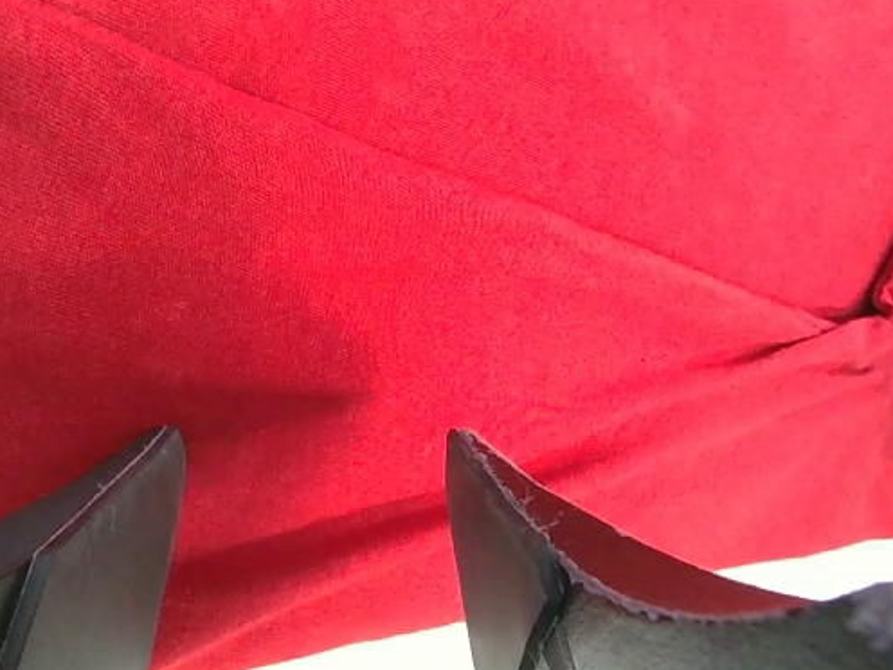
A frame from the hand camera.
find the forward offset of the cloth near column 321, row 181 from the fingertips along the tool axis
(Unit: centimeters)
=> 3.9 cm
